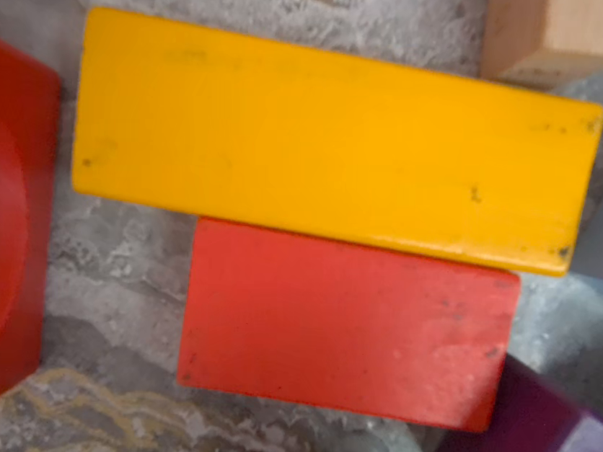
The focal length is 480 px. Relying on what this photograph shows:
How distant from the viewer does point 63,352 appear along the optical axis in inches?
4.00

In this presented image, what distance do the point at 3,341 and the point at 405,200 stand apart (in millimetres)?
76

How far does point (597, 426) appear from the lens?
0.247 feet

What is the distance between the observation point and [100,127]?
0.279 ft

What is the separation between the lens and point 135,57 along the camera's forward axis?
0.279ft

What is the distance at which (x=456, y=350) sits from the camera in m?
0.089

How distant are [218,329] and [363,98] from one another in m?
0.046

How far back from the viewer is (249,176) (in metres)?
0.087

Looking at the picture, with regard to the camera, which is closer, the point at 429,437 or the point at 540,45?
the point at 540,45

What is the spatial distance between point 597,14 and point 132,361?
0.335ft

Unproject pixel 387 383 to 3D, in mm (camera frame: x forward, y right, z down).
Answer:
(89, 16, 28)

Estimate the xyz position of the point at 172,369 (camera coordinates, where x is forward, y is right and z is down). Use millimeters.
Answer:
(103, -28, 29)

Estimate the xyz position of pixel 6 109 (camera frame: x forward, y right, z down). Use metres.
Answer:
(0.081, -0.048, -0.017)

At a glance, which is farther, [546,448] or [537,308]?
[537,308]

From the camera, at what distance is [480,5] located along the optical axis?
0.102 meters

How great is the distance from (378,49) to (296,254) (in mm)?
43

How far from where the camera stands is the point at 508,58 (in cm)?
8.9

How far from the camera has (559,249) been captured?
0.292 feet

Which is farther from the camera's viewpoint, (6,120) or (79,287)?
(79,287)
